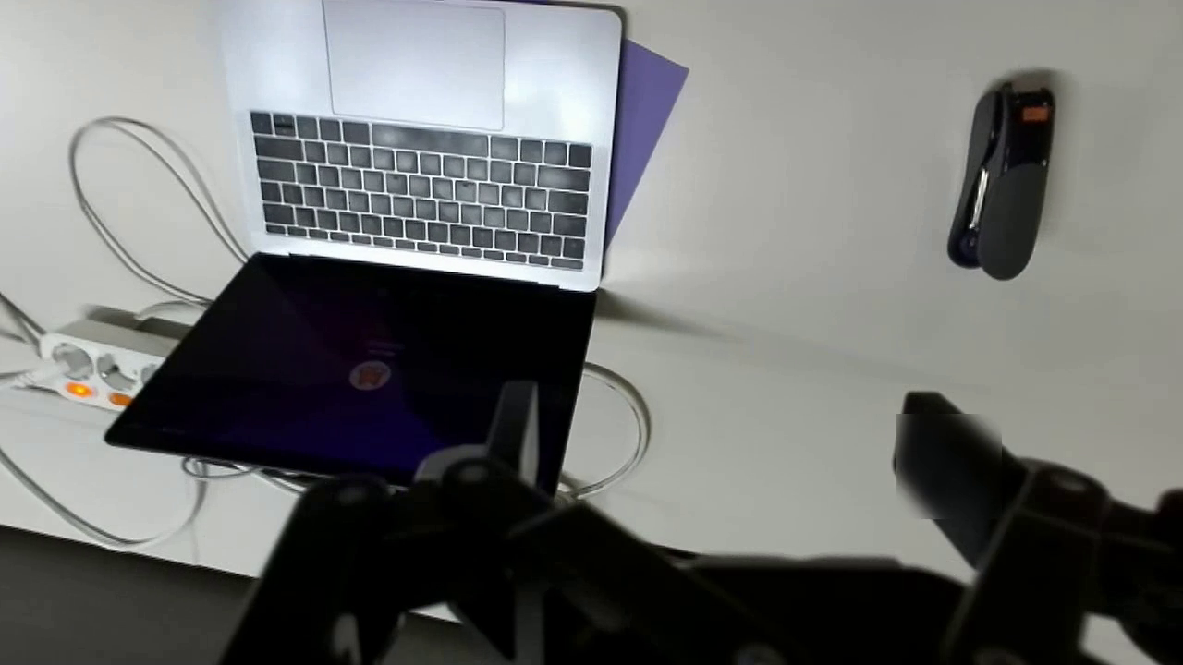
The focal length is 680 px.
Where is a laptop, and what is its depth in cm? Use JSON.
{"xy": [425, 107], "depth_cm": 52.6}
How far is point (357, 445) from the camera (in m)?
0.450
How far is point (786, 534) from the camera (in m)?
0.680
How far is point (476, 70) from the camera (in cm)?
51.1
